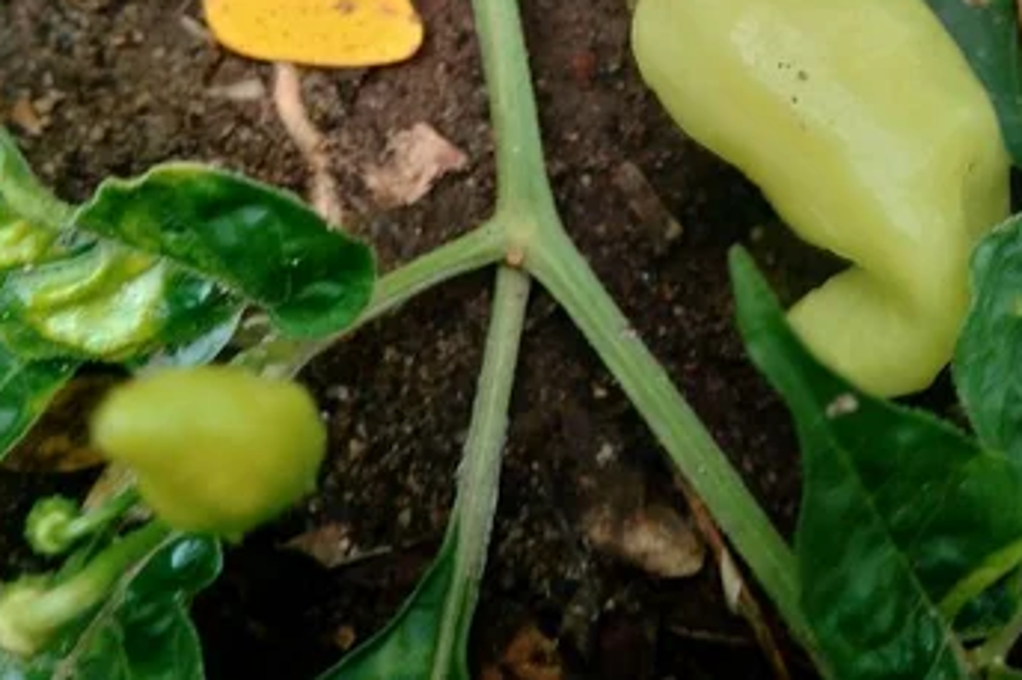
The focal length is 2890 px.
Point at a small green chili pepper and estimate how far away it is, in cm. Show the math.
Pixel: (212, 446)
Edge pixels: (93, 426), (319, 464)
Size in pixels = sqrt((319 - 93)^2 + (464 - 426)^2) = 229 px
Actual size ≈ 2.2 cm
Distance = focal length * actual size / size in pixels = 2890 * 2.2 / 229 = 27.8 cm
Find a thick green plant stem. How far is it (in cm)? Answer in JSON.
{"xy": [524, 132], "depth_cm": 33.3}
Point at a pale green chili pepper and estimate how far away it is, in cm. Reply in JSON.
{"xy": [830, 129], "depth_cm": 30.0}
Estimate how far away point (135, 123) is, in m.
0.345
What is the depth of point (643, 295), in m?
0.343
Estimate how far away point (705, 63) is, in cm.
30.8
